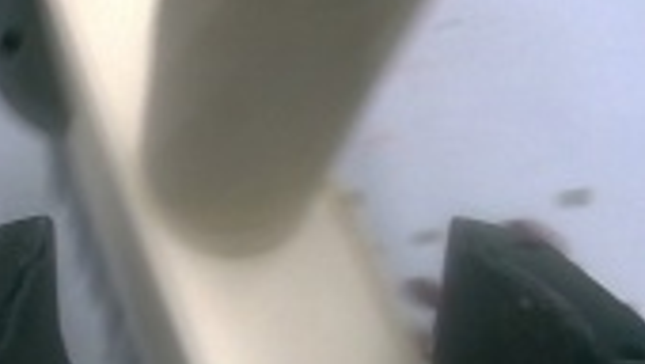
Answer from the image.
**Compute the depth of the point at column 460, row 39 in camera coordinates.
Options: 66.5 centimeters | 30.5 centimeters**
30.5 centimeters

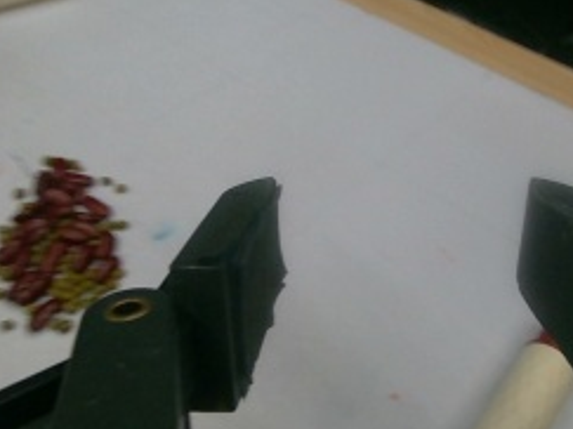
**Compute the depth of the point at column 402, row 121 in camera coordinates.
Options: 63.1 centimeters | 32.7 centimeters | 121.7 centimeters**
32.7 centimeters

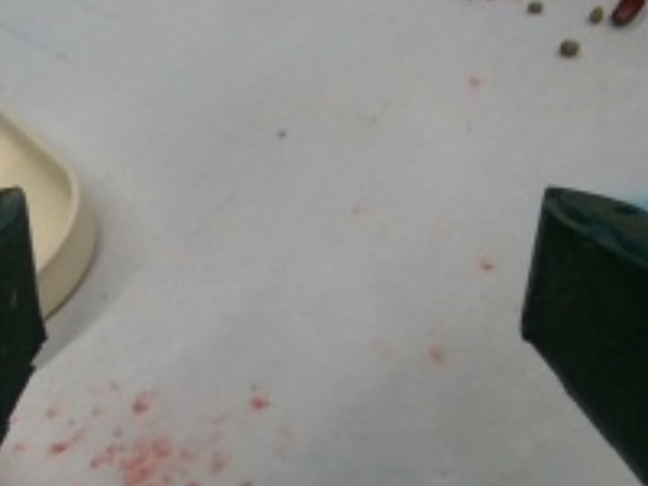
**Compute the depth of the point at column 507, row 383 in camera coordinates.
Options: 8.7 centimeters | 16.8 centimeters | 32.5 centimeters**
16.8 centimeters

